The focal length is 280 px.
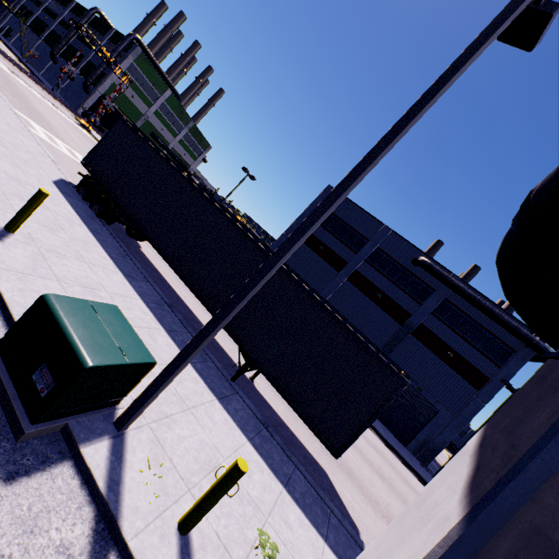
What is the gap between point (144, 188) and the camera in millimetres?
11156

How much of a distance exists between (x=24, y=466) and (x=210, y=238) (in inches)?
297

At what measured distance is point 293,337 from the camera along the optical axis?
27.0 ft

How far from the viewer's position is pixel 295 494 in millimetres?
6395

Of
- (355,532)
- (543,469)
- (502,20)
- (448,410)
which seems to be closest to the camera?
(543,469)

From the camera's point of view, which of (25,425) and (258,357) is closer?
(25,425)

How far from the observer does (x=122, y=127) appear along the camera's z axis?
1234cm

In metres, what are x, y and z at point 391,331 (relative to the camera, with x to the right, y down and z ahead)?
(10.88, 5.04, 27.09)

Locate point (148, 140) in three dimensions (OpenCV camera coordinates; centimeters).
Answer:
(-554, -588, 1179)

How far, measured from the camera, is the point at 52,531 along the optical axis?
114 inches

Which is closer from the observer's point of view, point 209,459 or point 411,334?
point 209,459

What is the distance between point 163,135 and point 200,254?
61.3 m

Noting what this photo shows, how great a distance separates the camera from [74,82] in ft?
159

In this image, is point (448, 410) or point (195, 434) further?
point (448, 410)

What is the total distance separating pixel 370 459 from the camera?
564 inches

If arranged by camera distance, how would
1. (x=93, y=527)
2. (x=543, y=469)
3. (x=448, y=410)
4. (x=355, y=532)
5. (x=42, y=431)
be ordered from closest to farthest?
(x=543, y=469) < (x=93, y=527) < (x=42, y=431) < (x=355, y=532) < (x=448, y=410)

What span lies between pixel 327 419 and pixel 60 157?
63.1 feet

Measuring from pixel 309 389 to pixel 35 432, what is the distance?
5.93m

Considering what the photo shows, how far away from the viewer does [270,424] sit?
895 cm

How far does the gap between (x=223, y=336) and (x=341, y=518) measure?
750 centimetres

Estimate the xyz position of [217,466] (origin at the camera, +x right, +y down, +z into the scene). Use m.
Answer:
(-1.17, 3.50, 5.21)

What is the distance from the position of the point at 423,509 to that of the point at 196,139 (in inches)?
2917

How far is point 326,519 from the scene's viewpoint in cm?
654
